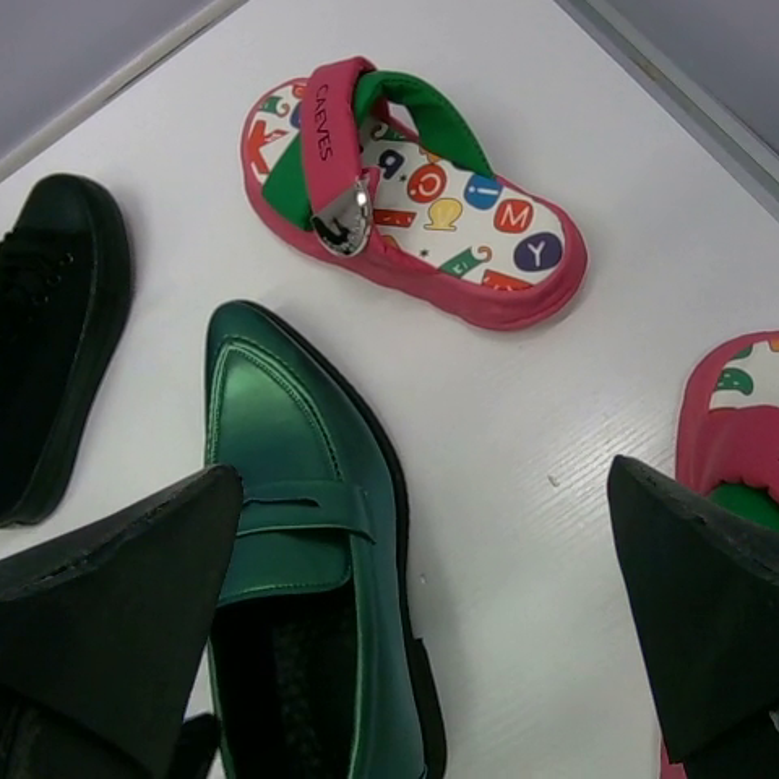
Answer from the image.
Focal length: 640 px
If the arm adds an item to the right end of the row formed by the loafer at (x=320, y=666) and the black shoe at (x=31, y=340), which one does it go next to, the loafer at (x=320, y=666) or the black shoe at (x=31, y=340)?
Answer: The loafer.
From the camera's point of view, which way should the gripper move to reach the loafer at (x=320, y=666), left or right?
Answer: Left.
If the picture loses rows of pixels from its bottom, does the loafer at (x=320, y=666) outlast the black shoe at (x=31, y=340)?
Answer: No.
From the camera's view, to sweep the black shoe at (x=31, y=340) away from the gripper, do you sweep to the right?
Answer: No.
